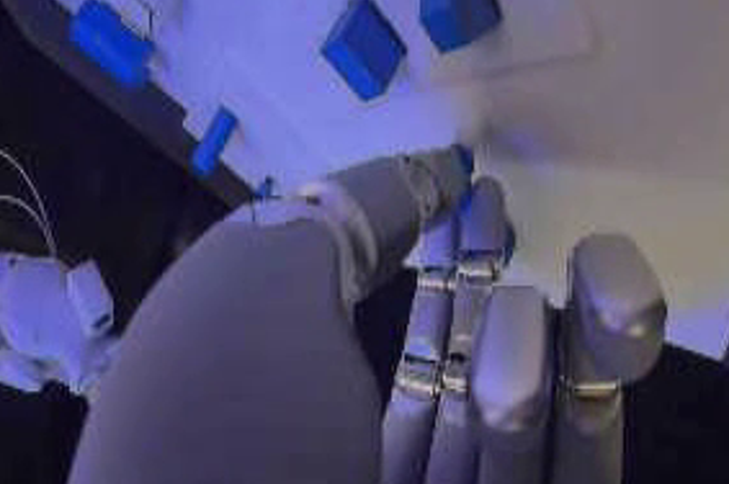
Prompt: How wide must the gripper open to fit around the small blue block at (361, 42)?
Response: Looks like 2.3 centimetres.

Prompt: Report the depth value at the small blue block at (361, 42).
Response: 9.8 centimetres from the camera.

